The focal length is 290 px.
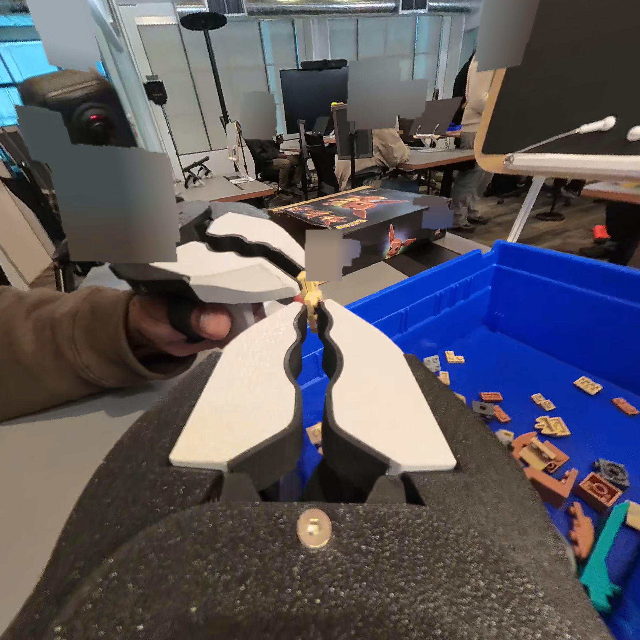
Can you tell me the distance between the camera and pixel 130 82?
488.8 centimetres

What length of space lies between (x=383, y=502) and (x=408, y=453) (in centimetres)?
1.3

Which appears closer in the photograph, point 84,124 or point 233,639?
point 233,639

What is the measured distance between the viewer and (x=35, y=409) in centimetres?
30.5

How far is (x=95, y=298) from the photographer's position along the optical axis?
0.261 metres

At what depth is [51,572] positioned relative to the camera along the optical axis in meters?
0.045

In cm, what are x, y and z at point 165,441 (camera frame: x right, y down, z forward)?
(-3.5, 2.8, 6.6)

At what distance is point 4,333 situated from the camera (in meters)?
0.274

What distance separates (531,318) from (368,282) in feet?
0.767

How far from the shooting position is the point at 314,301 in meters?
0.134

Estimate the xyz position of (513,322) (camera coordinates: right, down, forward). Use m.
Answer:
(0.213, 0.004, 0.327)

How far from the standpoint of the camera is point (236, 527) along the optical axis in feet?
0.160

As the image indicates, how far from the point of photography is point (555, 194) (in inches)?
122.73

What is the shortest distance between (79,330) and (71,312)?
0.021 meters

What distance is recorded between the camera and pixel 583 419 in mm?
243

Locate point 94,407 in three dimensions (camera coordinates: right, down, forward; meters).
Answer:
(-0.244, 0.096, 0.310)

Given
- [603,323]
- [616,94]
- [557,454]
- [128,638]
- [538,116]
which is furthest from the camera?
[538,116]

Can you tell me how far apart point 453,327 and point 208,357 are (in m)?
0.293

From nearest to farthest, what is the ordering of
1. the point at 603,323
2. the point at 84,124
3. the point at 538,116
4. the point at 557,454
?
the point at 84,124, the point at 557,454, the point at 603,323, the point at 538,116

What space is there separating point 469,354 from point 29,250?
168.42 inches

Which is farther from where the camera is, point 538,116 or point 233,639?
point 538,116

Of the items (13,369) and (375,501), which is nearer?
(375,501)

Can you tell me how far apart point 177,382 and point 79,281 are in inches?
19.43
